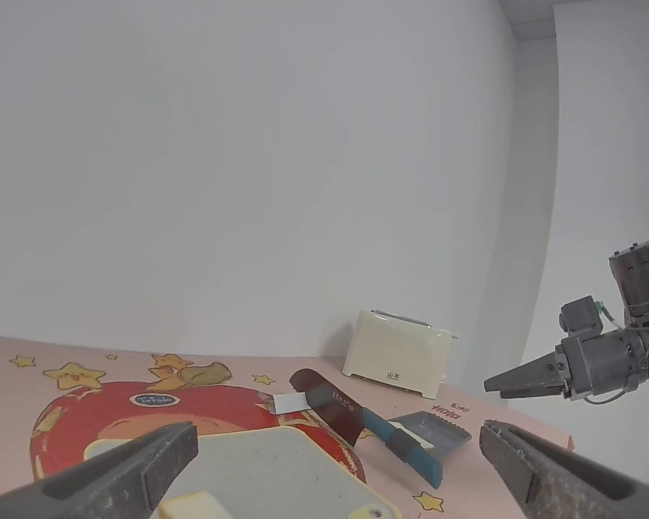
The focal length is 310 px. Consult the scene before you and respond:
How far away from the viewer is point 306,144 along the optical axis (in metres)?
0.574

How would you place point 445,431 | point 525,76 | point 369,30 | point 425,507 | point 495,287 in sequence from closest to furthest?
point 425,507
point 445,431
point 369,30
point 495,287
point 525,76

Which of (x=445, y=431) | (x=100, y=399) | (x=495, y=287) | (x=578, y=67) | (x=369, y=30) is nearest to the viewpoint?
(x=100, y=399)

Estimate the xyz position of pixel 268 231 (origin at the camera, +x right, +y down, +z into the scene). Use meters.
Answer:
(-0.102, -0.051, 0.551)

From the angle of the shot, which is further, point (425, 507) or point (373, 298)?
point (373, 298)

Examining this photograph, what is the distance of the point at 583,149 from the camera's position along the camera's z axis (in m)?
1.005

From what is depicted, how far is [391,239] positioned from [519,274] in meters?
0.469

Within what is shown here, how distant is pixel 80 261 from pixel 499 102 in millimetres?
1105

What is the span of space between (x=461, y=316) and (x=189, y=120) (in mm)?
737

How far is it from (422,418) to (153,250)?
0.503 meters

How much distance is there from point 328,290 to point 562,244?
2.859 feet

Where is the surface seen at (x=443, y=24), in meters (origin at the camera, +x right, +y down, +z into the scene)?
(0.324, -0.658, 0.695)

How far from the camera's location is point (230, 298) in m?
0.528

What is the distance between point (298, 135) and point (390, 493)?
578 mm

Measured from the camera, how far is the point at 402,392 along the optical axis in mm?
519

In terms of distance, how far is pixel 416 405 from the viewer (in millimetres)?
469

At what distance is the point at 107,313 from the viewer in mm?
451

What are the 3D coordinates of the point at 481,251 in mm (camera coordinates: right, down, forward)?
(438, -26, 797)

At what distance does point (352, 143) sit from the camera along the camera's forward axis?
0.607 meters

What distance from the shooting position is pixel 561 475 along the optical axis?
0.050 metres

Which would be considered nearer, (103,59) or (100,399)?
(100,399)

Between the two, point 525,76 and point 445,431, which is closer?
point 445,431

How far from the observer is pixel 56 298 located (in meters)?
0.417
